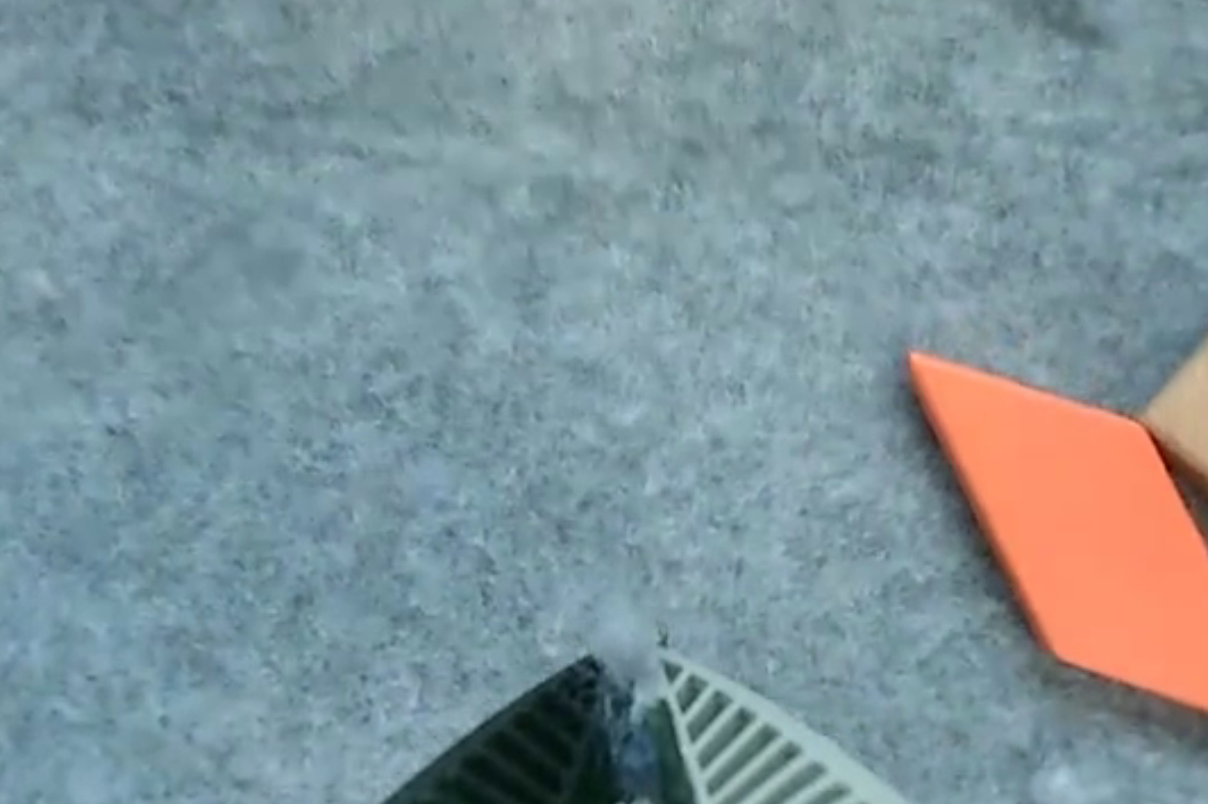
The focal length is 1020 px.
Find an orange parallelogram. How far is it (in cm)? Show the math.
Position in the image: (1125, 596)
Edge pixels: (1015, 589), (1181, 503)
Size in pixels = √((1181 - 1015)² + (589 - 503)²) = 187 px
Real size ≈ 2.6 cm
Depth = focal length · real size / size in pixels = 1020 · 2.6 / 187 = 14.2 cm
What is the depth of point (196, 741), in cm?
17.5
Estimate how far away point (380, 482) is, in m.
0.172
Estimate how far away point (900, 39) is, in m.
0.160
